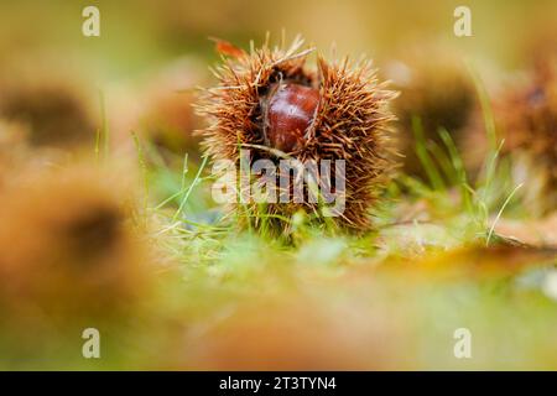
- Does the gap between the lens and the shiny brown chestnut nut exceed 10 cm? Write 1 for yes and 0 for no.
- 1
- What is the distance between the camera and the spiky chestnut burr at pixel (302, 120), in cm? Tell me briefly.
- Close to 33.0 cm.
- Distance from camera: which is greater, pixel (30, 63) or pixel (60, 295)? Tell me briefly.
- Pixel (30, 63), by depth.
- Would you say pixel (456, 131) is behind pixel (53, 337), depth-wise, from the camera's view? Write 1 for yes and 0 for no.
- 1
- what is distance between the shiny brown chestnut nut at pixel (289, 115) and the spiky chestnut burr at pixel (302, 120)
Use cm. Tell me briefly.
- It comes to 0.4 cm.
